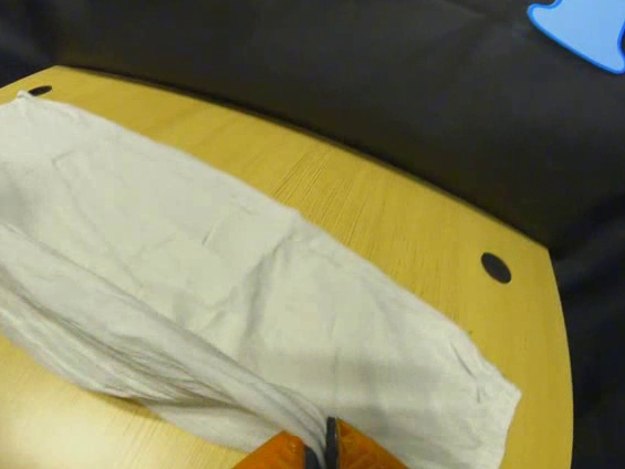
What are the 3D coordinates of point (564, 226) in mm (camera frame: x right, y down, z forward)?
(440, -32, 507)

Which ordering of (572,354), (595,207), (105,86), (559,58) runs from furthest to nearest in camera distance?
1. (572,354)
2. (105,86)
3. (595,207)
4. (559,58)

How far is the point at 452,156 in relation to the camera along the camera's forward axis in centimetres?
49.6

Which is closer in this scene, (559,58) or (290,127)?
(559,58)

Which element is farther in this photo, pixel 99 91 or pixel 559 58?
pixel 99 91

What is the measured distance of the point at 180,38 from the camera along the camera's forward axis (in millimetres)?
461

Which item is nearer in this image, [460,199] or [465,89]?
[465,89]

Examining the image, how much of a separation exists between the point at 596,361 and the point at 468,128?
0.601 metres

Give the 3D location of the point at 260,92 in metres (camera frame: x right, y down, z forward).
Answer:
(-0.080, -0.254, 0.509)

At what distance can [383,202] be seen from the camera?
48.6cm

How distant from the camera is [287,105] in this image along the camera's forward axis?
515mm

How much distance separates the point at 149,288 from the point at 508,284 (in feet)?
1.453

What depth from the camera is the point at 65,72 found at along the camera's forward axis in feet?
1.784

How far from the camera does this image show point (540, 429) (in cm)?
27.3

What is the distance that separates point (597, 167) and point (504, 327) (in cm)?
33.8

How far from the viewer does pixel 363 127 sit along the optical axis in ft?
1.666

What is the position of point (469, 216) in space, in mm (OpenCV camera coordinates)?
(252, -39, 531)

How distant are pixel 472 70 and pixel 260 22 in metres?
0.302

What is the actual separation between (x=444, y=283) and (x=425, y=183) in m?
0.229

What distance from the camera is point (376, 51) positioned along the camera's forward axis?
1.367 feet

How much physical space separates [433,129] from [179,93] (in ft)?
1.393

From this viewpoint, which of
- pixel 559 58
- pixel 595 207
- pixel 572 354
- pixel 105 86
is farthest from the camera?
pixel 572 354

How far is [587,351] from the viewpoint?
1.831 ft
